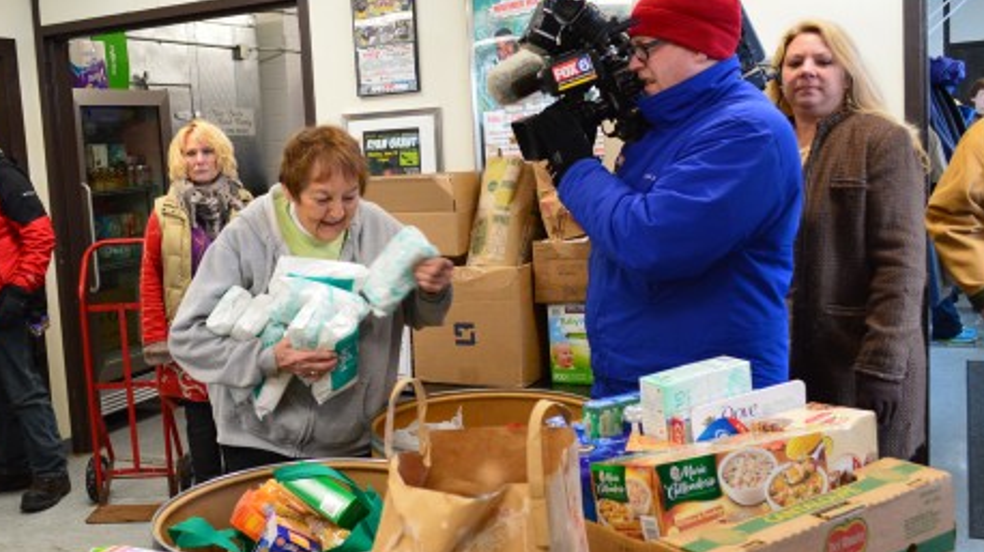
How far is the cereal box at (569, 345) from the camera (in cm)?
303.1
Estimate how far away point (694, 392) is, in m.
1.175
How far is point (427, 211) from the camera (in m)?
3.178
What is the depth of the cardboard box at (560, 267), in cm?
300.0
